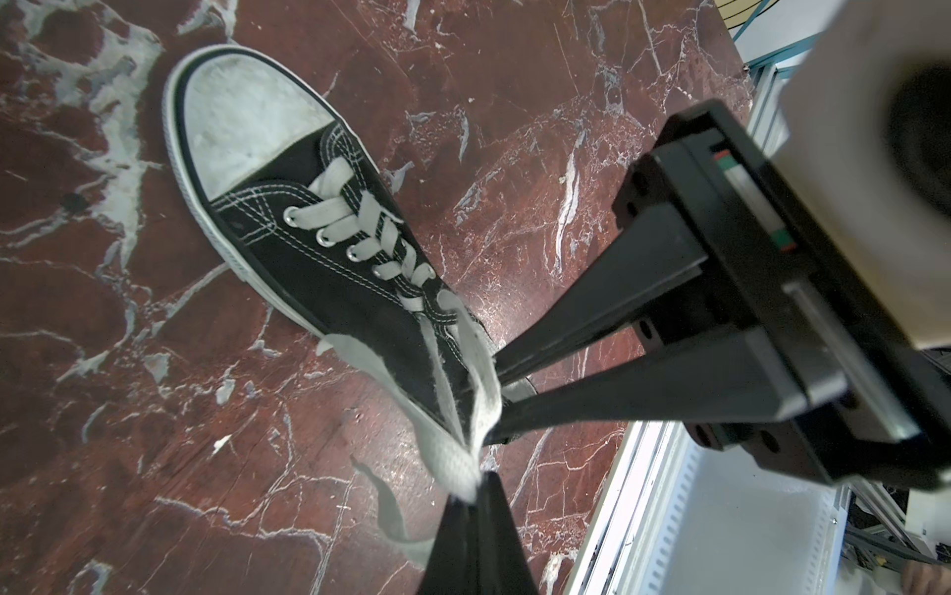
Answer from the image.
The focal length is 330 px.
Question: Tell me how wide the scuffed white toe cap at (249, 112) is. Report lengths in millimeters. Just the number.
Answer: 56

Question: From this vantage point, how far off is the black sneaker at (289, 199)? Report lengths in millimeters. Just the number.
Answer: 164

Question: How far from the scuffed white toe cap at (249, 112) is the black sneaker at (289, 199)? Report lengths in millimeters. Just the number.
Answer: 38

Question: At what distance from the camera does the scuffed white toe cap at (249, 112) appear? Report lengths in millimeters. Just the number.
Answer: 153

